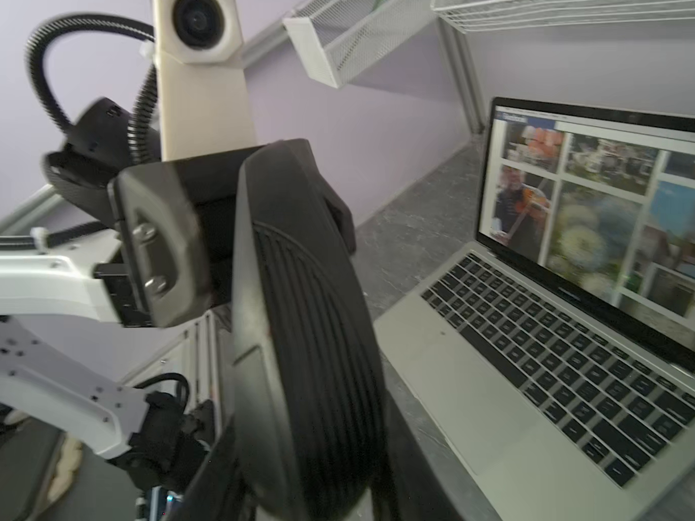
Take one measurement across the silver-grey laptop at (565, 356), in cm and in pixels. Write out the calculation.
Actual size ≈ 35.2 cm
Edge pixels: (489, 500), (692, 118)
Apparent size = √((692 − 489)² + (500 − 118)²) = 433 px
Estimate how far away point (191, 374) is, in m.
0.667
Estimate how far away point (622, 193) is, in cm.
32.8
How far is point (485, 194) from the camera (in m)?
0.482
